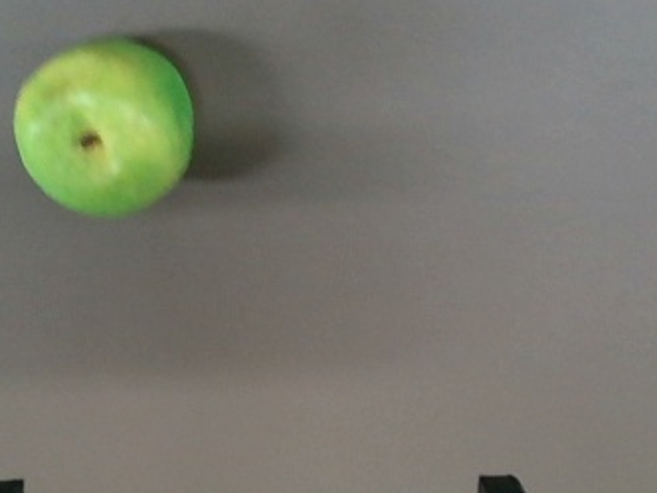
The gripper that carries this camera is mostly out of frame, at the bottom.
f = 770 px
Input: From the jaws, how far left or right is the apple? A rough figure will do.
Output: 74 mm left.
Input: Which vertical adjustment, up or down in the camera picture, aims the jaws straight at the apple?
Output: Up.
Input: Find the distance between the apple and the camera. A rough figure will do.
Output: Approx. 332 mm.
